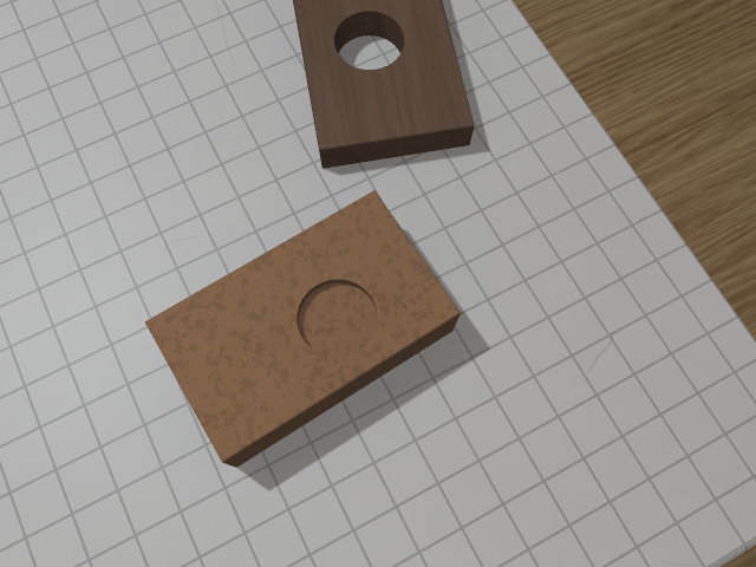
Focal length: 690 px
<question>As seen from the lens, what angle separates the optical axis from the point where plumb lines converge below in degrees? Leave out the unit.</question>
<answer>19</answer>
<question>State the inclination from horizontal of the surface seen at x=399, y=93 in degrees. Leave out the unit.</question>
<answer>0</answer>
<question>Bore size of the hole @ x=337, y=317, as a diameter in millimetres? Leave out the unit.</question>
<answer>33</answer>
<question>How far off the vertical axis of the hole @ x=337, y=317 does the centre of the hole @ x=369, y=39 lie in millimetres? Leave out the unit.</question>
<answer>145</answer>
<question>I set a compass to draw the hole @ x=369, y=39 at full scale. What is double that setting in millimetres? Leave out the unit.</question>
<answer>34</answer>
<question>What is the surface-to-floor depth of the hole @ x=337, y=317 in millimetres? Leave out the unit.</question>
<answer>5</answer>
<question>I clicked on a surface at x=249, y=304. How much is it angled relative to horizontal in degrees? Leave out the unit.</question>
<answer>0</answer>
